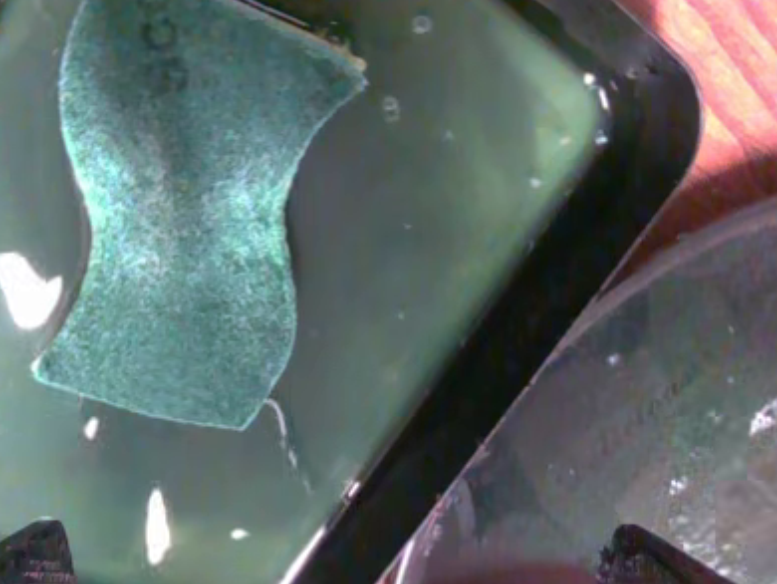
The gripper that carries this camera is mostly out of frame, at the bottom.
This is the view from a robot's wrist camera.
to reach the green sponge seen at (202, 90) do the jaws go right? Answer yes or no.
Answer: no
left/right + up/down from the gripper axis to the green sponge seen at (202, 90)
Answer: Move the gripper 3.8 centimeters left and 5.2 centimeters up.
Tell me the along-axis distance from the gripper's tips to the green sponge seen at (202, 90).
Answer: The green sponge seen at (202, 90): 12.4 centimeters.
